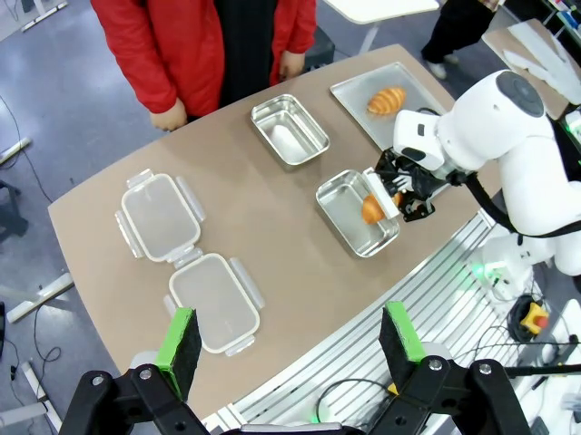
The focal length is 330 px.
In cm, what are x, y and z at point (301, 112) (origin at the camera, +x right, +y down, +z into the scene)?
(2.8, -27.0, 78.0)

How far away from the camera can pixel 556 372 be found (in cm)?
44.8

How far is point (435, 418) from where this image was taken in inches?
27.39

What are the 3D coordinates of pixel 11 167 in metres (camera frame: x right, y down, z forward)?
(-1.725, -0.342, 1.489)

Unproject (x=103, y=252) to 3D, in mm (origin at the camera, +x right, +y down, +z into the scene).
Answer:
(-406, 65, 638)

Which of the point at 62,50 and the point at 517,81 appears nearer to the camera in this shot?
the point at 517,81

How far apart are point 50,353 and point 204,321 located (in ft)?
4.22

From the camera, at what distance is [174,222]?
680mm

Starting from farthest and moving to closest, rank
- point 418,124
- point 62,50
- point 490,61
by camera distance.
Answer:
point 490,61
point 62,50
point 418,124

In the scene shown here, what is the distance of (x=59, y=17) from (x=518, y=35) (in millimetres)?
3507

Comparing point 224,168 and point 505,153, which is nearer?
point 505,153

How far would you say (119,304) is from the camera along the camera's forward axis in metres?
0.61

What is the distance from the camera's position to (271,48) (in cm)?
76.1

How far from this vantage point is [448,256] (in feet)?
2.98

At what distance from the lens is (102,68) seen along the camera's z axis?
1.80 meters

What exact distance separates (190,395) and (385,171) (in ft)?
1.80

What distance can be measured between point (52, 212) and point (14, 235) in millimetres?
1225

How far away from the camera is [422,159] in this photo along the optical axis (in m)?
0.41

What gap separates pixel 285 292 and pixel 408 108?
0.65m

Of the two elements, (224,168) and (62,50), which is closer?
(224,168)

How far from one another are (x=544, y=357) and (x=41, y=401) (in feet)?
7.22

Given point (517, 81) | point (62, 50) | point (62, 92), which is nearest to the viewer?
point (517, 81)

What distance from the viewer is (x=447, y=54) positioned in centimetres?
199.9
